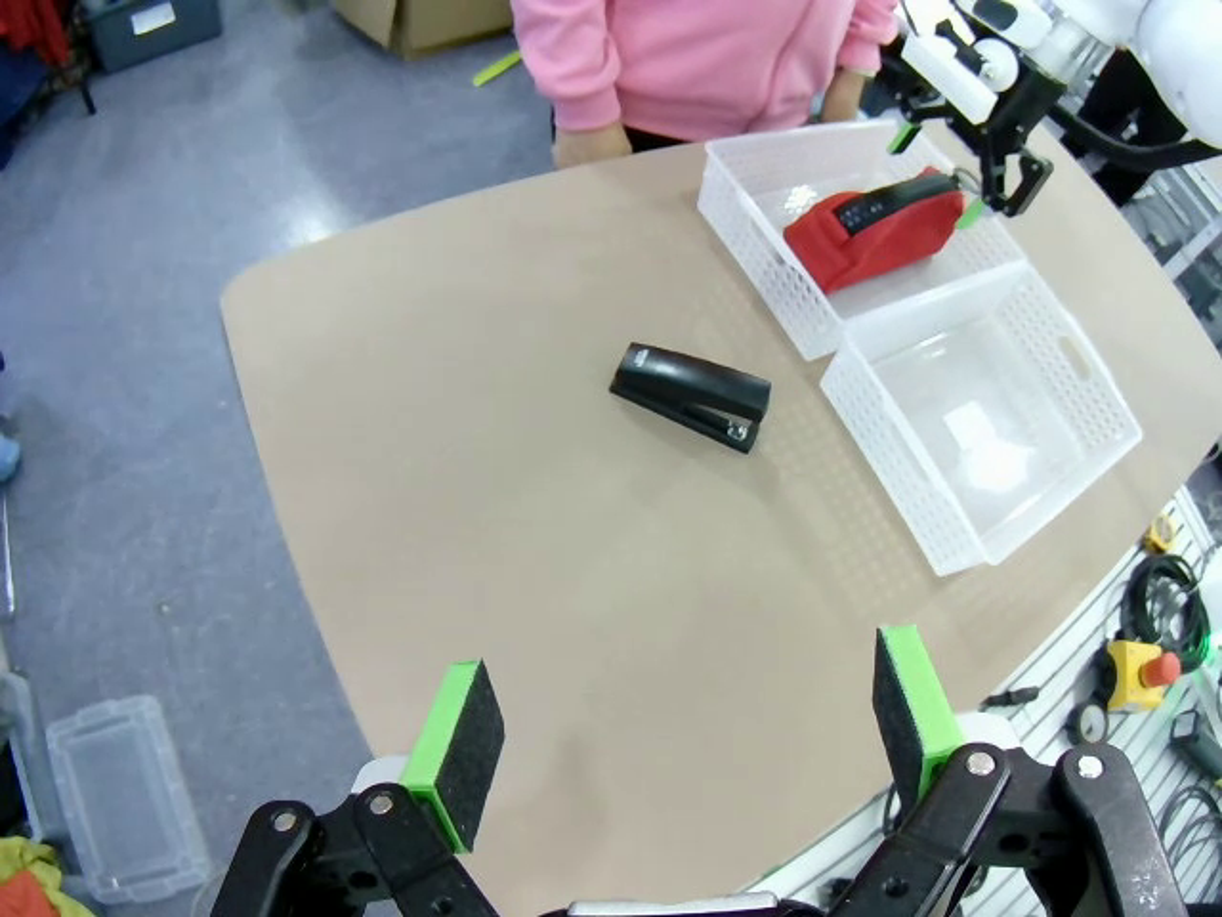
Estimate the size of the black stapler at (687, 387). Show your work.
True size: about 10.9 cm
Opposite edges: (623, 360), (760, 419)
Apparent size = sqrt((760 - 623)^2 + (419 - 360)^2) = 149 px
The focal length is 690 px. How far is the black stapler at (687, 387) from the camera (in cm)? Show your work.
Depth = focal length * true size / apparent size = 690 * 10.9 / 149 = 50.5 cm
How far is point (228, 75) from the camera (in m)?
1.897
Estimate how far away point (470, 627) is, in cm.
44.5
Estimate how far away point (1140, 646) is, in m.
0.628
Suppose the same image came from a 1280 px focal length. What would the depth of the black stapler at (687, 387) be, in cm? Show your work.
Depth = focal length * true size / apparent size = 1280 * 10.9 / 149 = 93.6 cm
